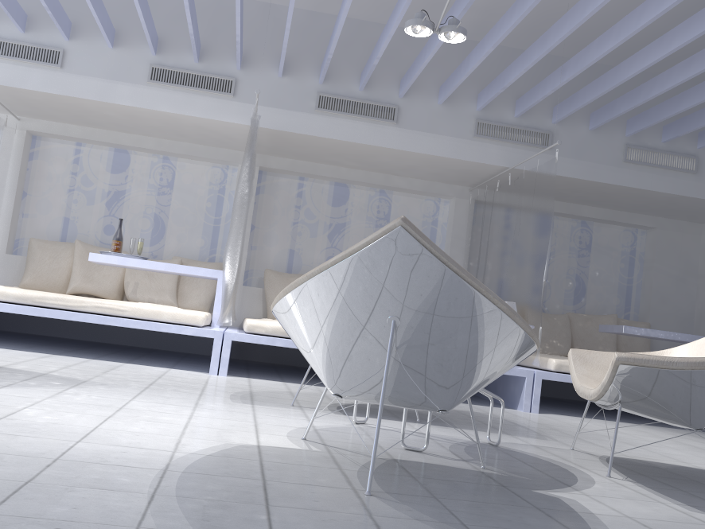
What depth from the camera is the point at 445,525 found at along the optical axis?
166cm

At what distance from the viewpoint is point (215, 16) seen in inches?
233

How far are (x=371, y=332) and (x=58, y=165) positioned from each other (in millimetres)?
5637

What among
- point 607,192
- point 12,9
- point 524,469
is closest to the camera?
point 524,469

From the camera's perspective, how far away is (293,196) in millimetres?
7118

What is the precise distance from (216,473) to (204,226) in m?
5.29

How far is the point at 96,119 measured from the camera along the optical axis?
6.33 meters

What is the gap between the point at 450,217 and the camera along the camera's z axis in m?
7.26

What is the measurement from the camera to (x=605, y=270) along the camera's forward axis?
7593mm

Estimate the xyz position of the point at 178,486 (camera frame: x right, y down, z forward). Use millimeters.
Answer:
(-418, 534, 1686)

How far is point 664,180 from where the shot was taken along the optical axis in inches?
254

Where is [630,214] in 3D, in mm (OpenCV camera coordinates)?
(2908, -524, 7468)

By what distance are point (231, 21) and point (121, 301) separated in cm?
257

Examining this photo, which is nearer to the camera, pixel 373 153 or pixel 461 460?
pixel 461 460

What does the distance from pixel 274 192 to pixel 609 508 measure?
542 centimetres

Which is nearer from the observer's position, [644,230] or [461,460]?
[461,460]

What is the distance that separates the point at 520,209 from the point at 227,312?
8.35 feet

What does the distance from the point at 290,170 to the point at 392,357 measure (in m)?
5.02

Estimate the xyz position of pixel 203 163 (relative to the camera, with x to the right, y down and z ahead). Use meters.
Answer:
(-1.49, -1.01, 7.00)

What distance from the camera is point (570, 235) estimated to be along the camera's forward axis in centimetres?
756

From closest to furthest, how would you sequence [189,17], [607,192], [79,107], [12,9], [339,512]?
[339,512] → [189,17] → [12,9] → [79,107] → [607,192]

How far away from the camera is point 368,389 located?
2.18 m

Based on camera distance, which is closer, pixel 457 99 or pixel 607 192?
pixel 457 99
